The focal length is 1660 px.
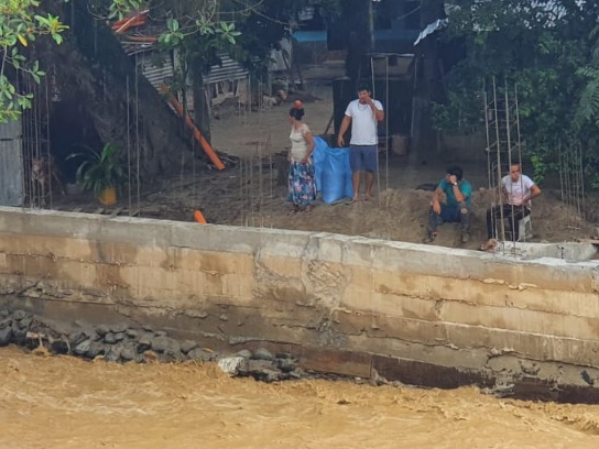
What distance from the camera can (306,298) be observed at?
15.8m

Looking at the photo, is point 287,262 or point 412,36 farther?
point 412,36

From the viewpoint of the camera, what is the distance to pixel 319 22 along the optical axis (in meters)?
26.9

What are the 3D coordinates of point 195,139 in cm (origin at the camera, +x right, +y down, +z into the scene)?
(-126, -103, 2031)

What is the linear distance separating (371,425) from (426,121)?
21.2 feet

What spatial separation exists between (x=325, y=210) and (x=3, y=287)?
11.4ft

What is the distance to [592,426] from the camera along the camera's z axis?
13.9m

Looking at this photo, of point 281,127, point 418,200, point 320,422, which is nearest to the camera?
point 320,422

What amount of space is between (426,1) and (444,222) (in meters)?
3.82

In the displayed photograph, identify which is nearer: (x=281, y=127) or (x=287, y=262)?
(x=287, y=262)

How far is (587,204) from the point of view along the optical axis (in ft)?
57.8

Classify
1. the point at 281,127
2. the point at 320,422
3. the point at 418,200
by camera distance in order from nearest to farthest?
the point at 320,422 < the point at 418,200 < the point at 281,127

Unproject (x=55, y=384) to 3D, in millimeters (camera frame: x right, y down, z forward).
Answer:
(-2332, 1536, 15990)

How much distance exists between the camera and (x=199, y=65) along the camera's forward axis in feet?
65.0

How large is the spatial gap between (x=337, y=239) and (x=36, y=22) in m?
3.75

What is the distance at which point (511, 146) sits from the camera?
18284 millimetres

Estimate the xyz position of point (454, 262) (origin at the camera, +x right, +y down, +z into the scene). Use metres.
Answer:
(1.40, 0.34, 14.93)

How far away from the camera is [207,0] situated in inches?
676

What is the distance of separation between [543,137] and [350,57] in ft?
11.4

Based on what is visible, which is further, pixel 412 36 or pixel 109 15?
pixel 412 36

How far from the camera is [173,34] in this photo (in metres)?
16.9

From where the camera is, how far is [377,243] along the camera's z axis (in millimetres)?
15396

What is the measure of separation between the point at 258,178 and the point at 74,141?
2317 mm
